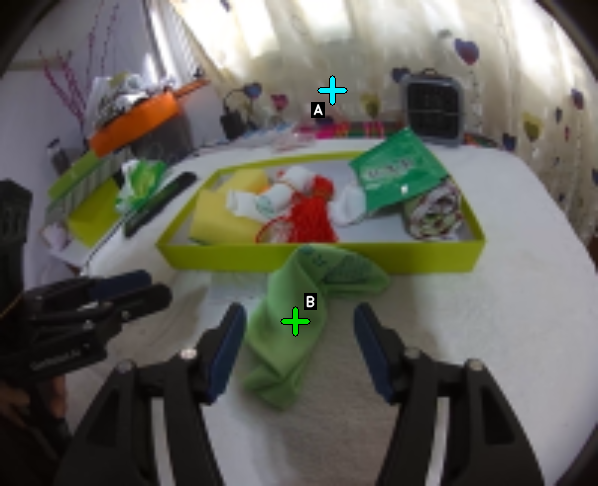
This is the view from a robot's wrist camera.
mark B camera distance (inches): 5.4
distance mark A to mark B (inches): 20.0
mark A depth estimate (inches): 16.8
